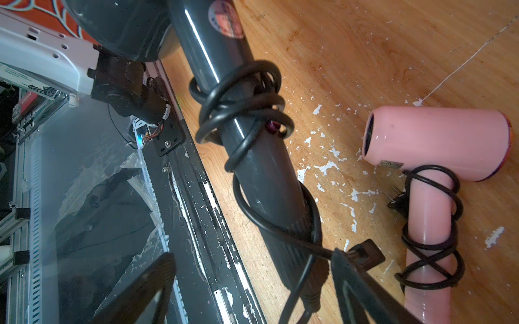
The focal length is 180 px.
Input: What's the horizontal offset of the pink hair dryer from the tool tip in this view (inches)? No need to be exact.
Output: Right 8 inches
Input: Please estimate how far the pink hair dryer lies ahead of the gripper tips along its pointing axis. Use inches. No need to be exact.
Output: 5 inches
